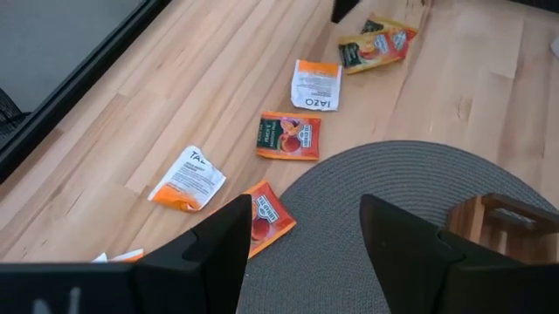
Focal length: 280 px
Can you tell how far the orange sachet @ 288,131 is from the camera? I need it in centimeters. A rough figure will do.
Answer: It's about 35 cm away.
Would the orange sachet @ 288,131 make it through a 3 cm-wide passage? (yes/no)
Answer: No.
